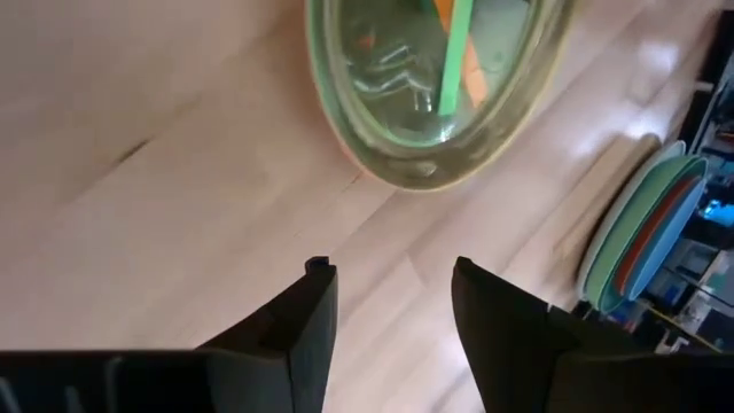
Between pixel 717,263 and the plate seen at 430,80, what's closest to the camera?
the plate seen at 430,80

Between pixel 60,146 and pixel 274,201, what's closest to the camera?
pixel 60,146

Between pixel 718,341 and pixel 46,77, what's closest to the camera?
pixel 46,77

Between pixel 637,185 and pixel 723,341, what's closest to the camera?
pixel 637,185

How far off is pixel 717,263 from the plate seen at 430,80 in centimetres?
450.8 cm

how far is it pixel 274,201 to pixel 46,77
Answer in centimetres.
7.4 cm

